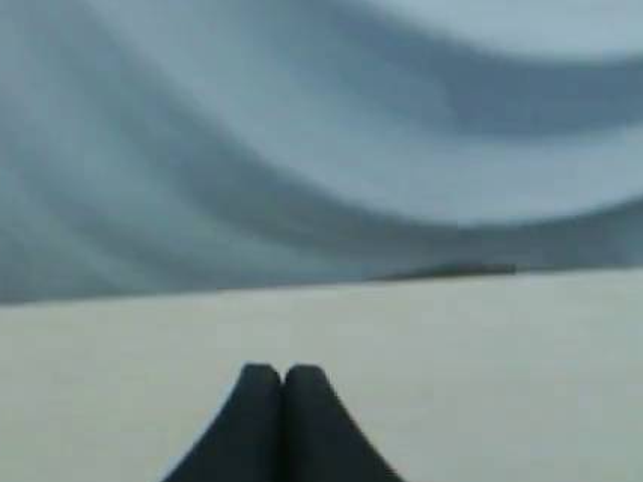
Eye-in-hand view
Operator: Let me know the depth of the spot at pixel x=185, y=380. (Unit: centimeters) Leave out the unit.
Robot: 64.2
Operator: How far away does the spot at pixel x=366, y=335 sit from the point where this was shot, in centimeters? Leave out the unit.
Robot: 69.6
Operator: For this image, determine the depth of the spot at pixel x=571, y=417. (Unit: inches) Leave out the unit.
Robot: 23.7
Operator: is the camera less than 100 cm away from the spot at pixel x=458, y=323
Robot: Yes
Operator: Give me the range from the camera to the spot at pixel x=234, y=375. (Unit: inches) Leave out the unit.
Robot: 25.5
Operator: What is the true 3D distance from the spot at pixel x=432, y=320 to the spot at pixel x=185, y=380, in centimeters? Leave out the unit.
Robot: 23.9
